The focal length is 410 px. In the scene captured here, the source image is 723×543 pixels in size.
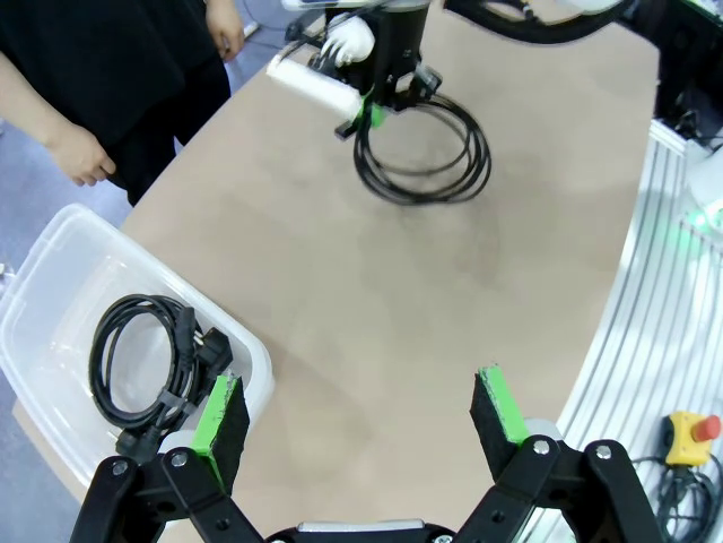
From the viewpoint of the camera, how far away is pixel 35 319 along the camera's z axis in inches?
15.54

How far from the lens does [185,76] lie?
689mm

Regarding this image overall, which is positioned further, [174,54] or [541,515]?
[174,54]

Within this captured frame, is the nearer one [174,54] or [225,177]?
[225,177]

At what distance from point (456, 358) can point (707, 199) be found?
2.132 ft

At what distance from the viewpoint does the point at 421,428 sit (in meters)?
0.397

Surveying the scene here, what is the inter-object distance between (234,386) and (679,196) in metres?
0.869

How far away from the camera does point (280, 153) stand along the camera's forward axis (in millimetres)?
526

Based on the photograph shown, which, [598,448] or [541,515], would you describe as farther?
[541,515]

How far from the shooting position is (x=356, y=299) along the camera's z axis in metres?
0.449

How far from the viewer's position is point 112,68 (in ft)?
1.823

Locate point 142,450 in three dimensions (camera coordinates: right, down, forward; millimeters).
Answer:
(-215, 170, 340)

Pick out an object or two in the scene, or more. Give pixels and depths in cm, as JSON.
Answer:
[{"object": "bin", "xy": [51, 243], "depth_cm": 38.0}]

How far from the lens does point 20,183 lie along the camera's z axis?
174.8 cm

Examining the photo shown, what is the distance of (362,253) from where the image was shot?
18.39 inches

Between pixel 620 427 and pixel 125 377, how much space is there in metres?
0.687

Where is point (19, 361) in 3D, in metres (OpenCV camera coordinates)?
(-0.393, 0.096, 0.348)

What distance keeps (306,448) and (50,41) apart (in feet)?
2.334
